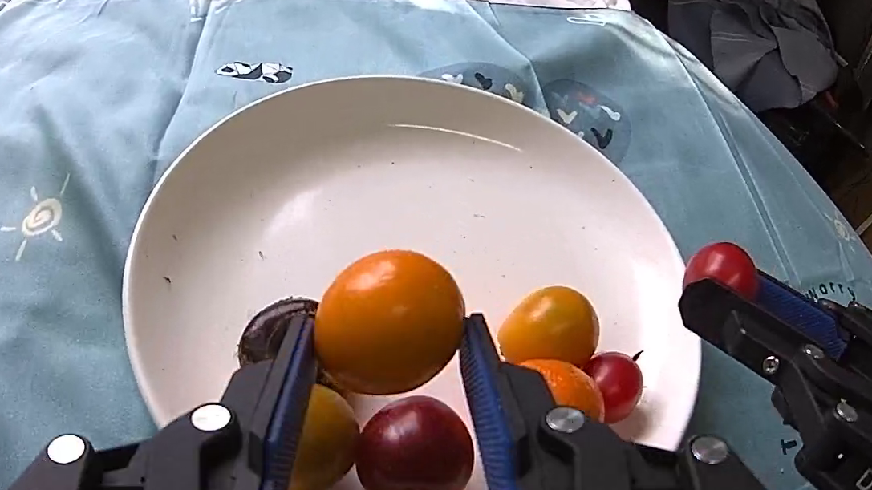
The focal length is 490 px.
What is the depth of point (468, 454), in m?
0.143
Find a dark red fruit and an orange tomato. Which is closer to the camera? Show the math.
Dark red fruit: at (413, 450), depth ≈ 13.7 cm
Orange tomato: at (389, 321), depth ≈ 10.8 cm
Depths: 10.8 < 13.7
Answer: orange tomato
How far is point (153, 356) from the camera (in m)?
0.156
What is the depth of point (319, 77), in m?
0.329
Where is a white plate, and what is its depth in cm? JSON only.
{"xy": [387, 173], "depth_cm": 26.4}
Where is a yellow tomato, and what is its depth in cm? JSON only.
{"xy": [549, 325], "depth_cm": 17.8}
